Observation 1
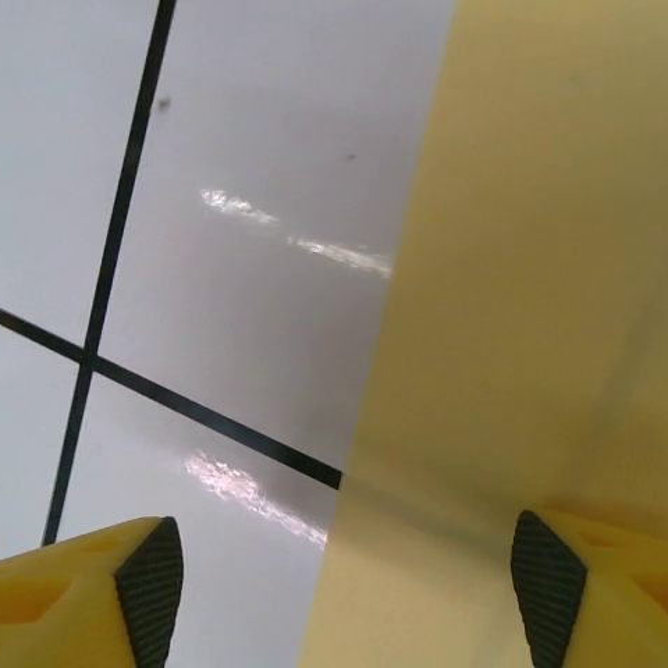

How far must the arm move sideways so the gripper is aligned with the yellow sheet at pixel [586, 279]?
38 mm right
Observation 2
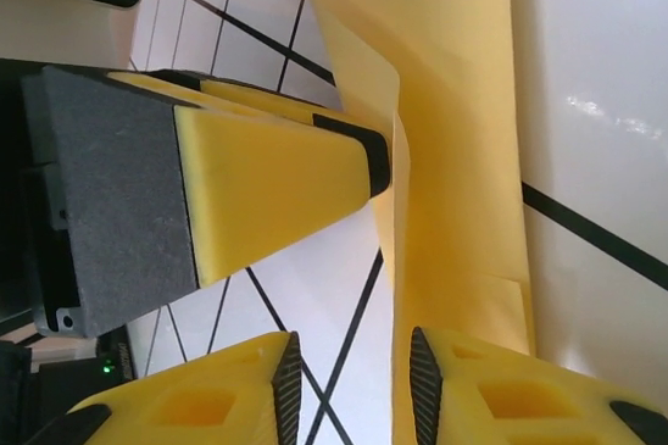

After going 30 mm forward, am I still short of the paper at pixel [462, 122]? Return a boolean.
true
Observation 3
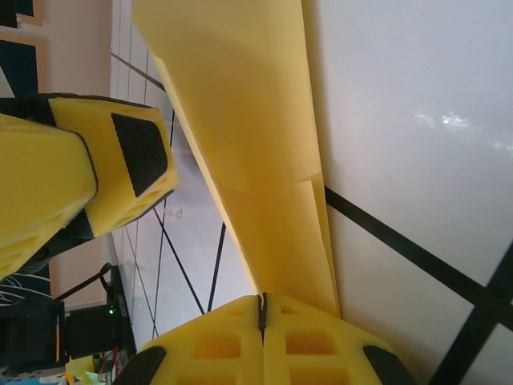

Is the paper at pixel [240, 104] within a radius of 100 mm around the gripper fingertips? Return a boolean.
true
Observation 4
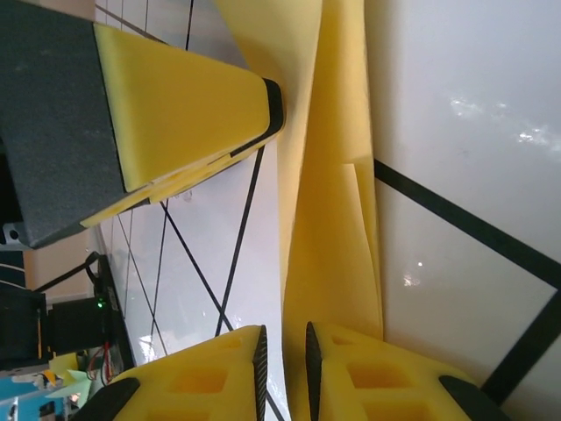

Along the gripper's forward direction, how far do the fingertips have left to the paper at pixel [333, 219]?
around 16 mm
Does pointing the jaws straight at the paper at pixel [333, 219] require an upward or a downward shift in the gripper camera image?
up
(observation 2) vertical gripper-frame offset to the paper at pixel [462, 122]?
31 mm up
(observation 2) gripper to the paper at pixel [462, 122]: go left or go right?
right
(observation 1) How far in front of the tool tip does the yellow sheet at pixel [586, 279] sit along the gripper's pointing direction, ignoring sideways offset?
around 15 mm
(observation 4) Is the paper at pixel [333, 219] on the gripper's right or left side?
right
